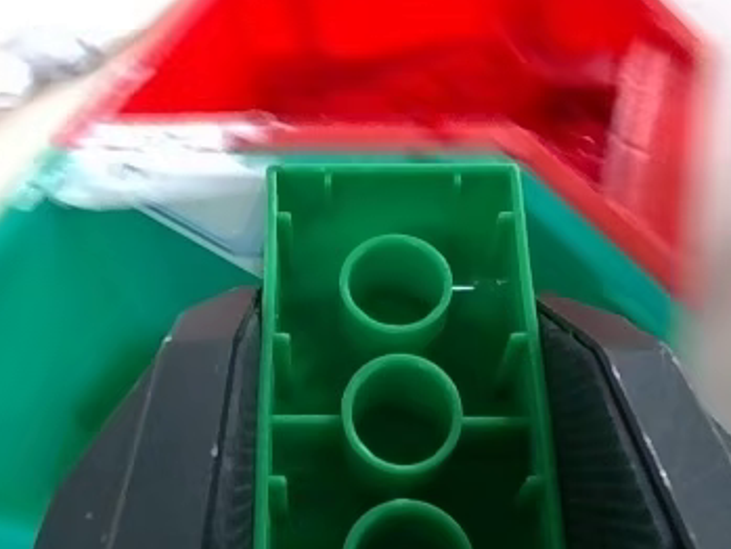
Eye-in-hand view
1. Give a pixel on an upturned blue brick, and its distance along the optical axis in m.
I can't tell, because I don't see any upturned blue brick.
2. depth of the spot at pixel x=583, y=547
Maybe 0.069 m.
